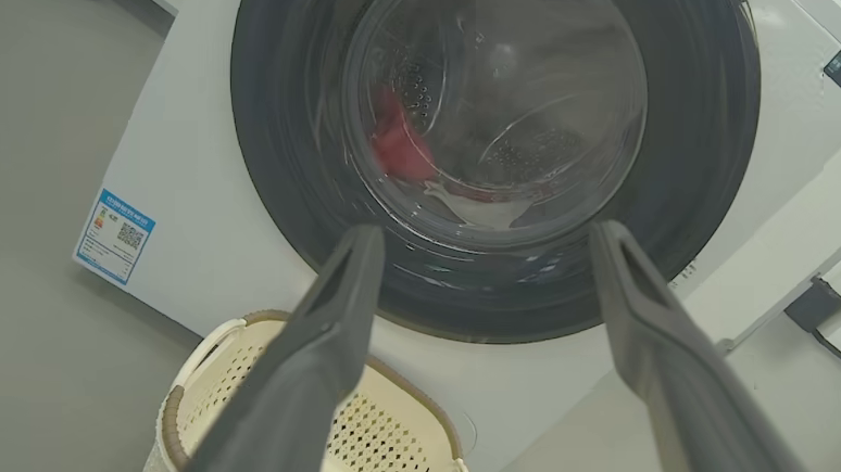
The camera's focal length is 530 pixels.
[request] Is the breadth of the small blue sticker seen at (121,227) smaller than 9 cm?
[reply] yes
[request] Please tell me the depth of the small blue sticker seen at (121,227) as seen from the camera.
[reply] I'd estimate 561 mm.
